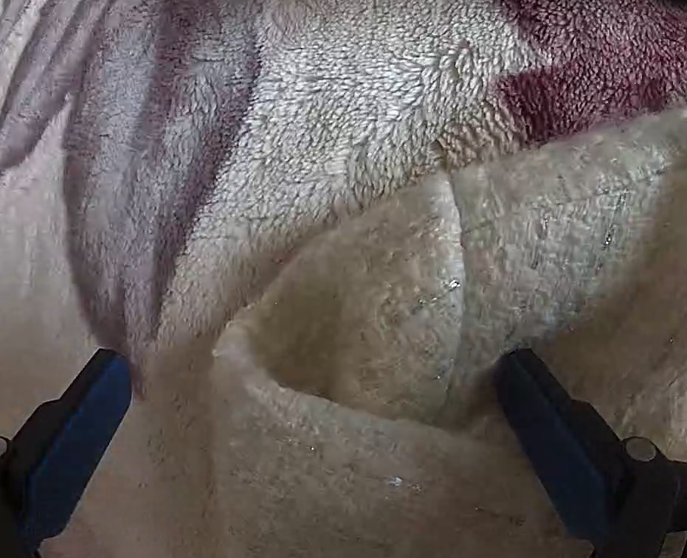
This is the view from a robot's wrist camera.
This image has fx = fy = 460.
What's the depth of pixel x=437, y=447 in this frame, in cm? 11.1
What distance separates pixel x=130, y=264 from the camera, in cm? 16.6
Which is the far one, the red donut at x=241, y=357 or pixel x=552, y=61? no red donut in this image
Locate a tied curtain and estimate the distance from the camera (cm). can't see any tied curtain
